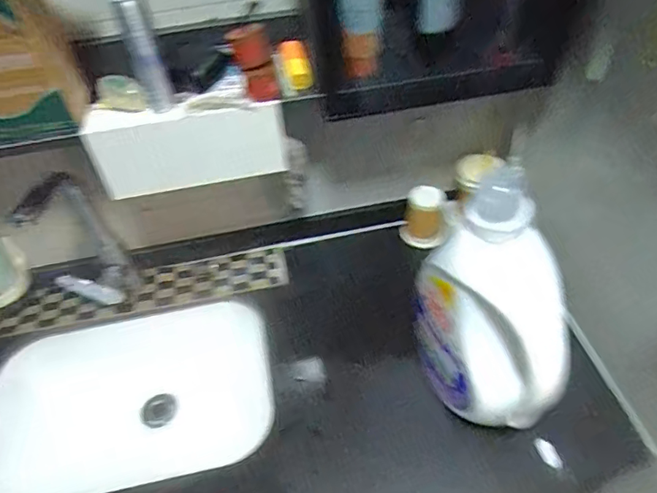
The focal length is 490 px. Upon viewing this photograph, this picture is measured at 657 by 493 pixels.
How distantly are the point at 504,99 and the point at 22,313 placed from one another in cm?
86.5

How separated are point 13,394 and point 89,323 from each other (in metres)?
0.16

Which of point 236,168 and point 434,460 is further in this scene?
point 434,460

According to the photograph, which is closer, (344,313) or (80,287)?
(80,287)

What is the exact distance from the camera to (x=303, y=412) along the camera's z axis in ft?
2.69

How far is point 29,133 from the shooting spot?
1.895ft

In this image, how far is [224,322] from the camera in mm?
871

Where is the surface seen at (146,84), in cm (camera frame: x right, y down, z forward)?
(-21.5, -19.1, 58.1)

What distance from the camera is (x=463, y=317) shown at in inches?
21.14

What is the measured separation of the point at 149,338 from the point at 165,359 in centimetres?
4.8

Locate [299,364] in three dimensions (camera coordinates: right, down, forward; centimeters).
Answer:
(-5.0, 20.4, 84.8)

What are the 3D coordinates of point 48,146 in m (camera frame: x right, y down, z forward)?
(-0.341, -0.122, 0.599)

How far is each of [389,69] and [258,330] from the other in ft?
1.62

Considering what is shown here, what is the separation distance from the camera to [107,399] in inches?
33.43

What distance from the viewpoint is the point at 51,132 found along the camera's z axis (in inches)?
22.76

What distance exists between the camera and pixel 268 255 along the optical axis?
89.1cm

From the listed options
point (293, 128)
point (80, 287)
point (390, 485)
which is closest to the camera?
point (293, 128)

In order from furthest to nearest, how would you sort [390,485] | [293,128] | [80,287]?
[390,485] → [80,287] → [293,128]

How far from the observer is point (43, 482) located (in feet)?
2.64

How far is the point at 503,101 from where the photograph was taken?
2.484 feet

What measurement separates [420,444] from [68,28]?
777 millimetres

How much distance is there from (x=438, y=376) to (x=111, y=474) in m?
0.59
